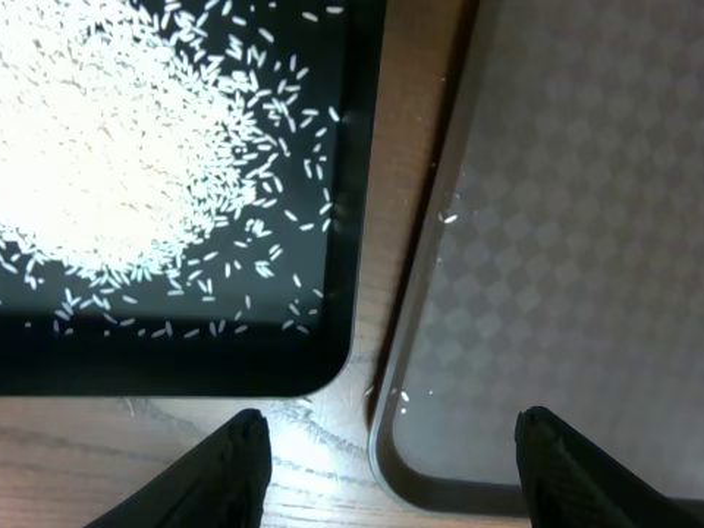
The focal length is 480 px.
Along the gripper's pointing direction, the black tray at (609,276) lies ahead of the fingertips by 15.8 centimeters.
To line up with the black tray at (609,276), the gripper must shift right.
